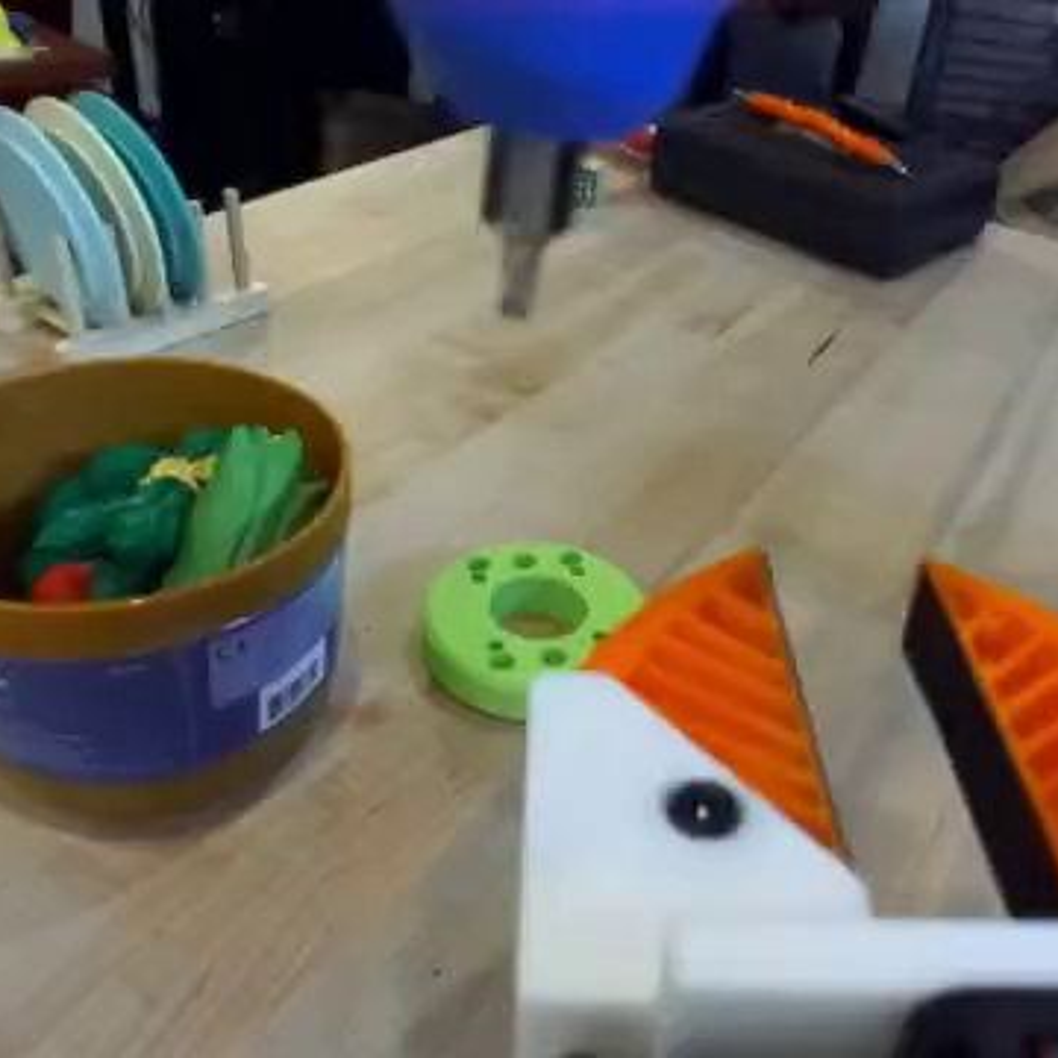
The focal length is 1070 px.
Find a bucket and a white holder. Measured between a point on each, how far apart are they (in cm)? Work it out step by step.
Bucket: at (136, 703), depth ≈ 29.5 cm
White holder: at (39, 298), depth ≈ 59.0 cm
Gap in the image plane ≈ 25.2 cm
Depth gap = 59.0 − 29.5 = 29.5 cm
Distance = √(gap in the image plane² + depth gap²) = √(25.2² + 29.5²) = 38.8 cm
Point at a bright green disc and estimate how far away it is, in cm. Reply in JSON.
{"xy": [527, 601], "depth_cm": 42.9}
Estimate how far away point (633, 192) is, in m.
0.880
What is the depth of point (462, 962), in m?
0.312
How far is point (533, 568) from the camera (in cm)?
43.2
